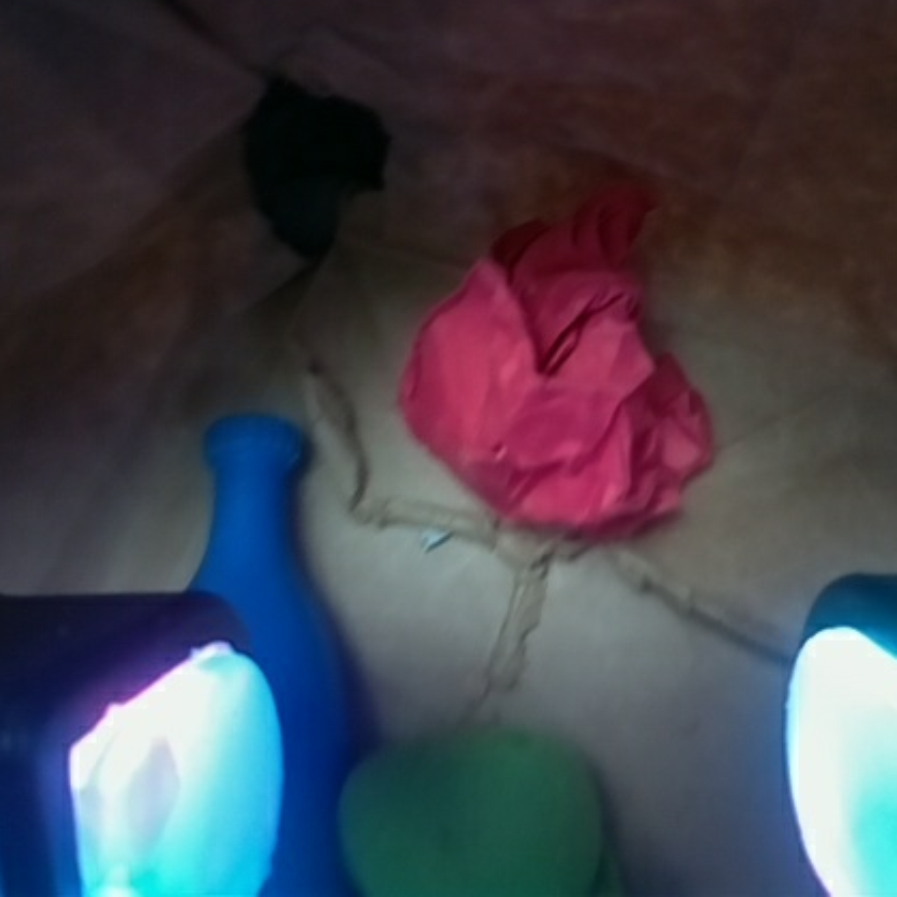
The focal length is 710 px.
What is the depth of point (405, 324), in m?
0.151
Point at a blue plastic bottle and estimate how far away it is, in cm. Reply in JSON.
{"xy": [253, 566], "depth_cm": 12.1}
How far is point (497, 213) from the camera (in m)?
0.144
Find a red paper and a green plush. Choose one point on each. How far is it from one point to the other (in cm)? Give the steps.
Red paper: at (534, 388), depth ≈ 10.1 cm
Green plush: at (482, 812), depth ≈ 9.7 cm
Offset in the image plane ≈ 6.0 cm
Depth offset = 10.1 − 9.7 = 0.4 cm
Distance = √(offset in the image plane² + depth offset²) = √(6.0² + 0.4²) = 6.0 cm
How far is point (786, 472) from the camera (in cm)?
14.0
